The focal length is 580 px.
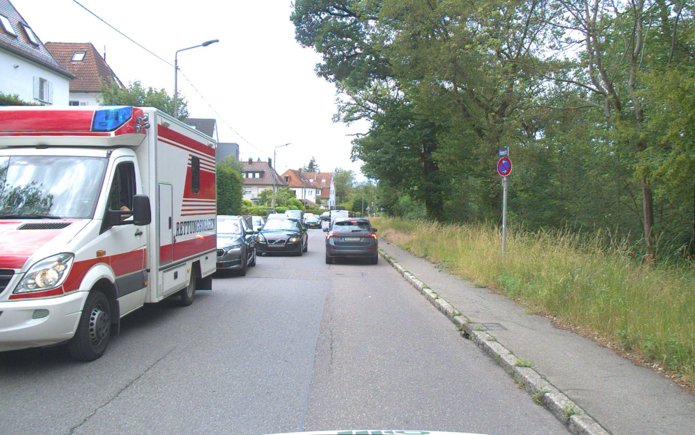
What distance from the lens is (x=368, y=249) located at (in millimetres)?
18060

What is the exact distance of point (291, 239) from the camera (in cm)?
2183

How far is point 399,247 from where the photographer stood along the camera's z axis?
27589 mm

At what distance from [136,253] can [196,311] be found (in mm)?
2365

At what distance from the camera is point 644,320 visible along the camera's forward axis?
21.1ft

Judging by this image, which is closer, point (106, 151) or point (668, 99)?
point (106, 151)

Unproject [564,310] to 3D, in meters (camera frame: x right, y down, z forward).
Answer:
(3.02, 1.31, 8.33)

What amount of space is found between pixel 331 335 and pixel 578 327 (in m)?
3.35

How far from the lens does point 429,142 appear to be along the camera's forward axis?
35.8 metres

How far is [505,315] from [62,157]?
20.8 feet

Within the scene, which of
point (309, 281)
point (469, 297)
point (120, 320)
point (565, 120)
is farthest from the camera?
point (565, 120)

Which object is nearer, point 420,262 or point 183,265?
point 183,265

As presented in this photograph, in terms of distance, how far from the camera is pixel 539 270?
11.0m

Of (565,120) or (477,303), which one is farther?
(565,120)

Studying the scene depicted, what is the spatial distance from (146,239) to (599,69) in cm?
1206

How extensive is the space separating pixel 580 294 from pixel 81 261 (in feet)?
20.8

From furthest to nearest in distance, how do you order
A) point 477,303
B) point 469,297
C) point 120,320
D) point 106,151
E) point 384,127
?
point 384,127 > point 469,297 > point 477,303 > point 106,151 > point 120,320

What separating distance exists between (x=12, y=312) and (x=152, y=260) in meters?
2.53

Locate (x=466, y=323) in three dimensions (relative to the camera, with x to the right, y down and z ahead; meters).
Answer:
(1.58, 1.45, 8.12)

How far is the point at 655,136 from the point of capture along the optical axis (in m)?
12.2

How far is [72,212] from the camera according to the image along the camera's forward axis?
244 inches

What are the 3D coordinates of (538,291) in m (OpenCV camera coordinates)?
(3.10, 1.23, 9.76)

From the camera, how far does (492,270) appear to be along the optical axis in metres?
12.3
